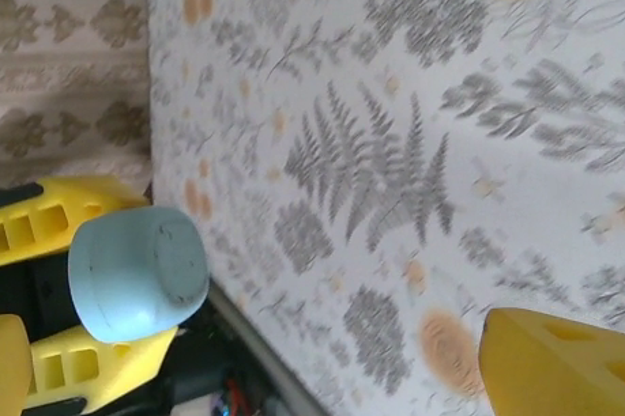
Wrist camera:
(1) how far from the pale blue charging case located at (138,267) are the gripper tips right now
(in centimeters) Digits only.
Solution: 6.9
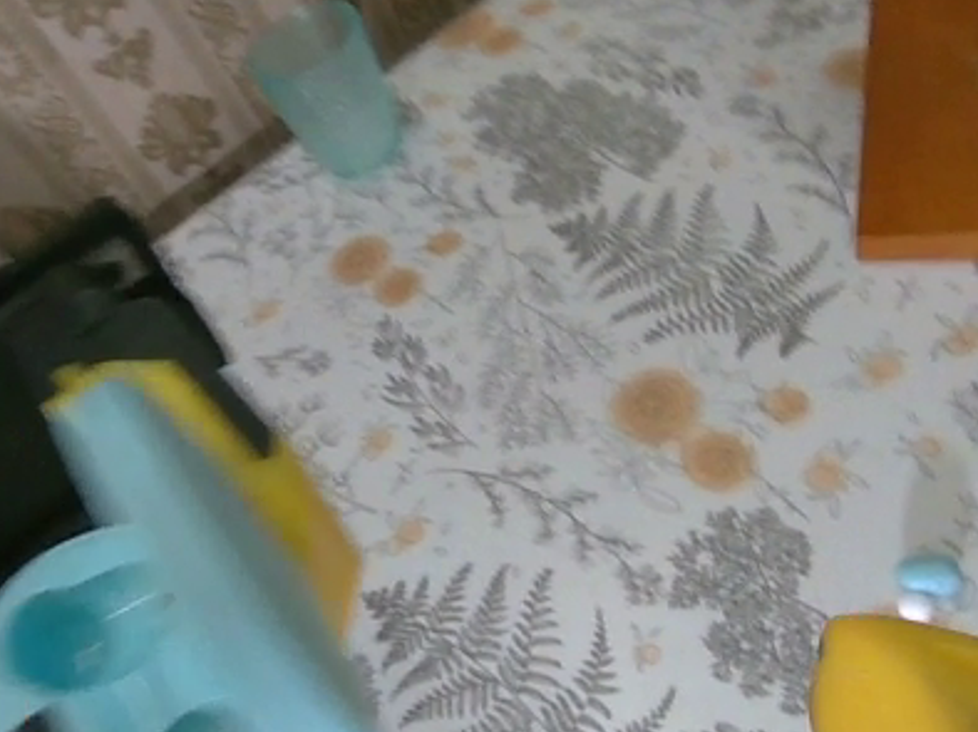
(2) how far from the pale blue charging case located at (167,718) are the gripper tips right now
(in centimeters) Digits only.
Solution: 4.5
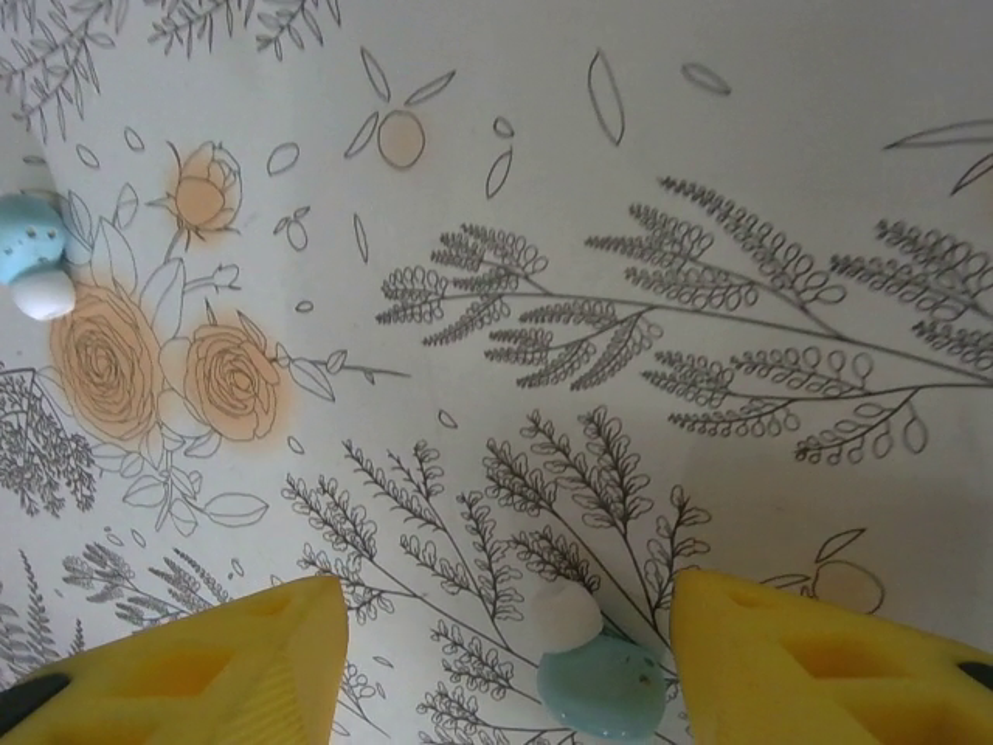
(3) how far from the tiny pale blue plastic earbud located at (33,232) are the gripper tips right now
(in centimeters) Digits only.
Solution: 12.9
